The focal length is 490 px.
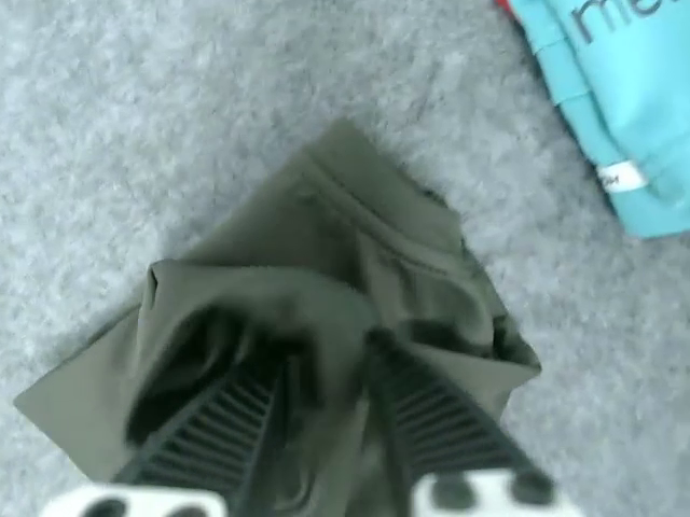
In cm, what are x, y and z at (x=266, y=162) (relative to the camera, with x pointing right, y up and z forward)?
(-2.4, 3.1, 16.7)

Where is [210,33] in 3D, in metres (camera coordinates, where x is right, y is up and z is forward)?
(-0.040, 0.071, 0.159)

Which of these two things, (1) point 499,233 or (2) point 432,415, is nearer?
(2) point 432,415

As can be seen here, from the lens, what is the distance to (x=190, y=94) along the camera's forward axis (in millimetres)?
163

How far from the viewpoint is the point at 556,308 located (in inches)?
6.88

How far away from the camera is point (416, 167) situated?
0.166 meters

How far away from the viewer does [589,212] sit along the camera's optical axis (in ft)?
0.550

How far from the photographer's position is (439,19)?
15.6 centimetres

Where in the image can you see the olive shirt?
(345, 249)

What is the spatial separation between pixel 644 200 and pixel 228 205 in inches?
5.34

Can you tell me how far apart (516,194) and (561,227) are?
0.019 metres

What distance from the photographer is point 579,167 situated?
0.540ft

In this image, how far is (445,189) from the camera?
0.167m

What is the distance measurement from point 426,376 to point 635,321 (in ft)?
0.362

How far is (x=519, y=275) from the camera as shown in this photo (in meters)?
0.172

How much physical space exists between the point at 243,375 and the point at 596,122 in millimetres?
131

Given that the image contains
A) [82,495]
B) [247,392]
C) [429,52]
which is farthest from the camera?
[429,52]

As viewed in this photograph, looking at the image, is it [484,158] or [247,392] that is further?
[484,158]
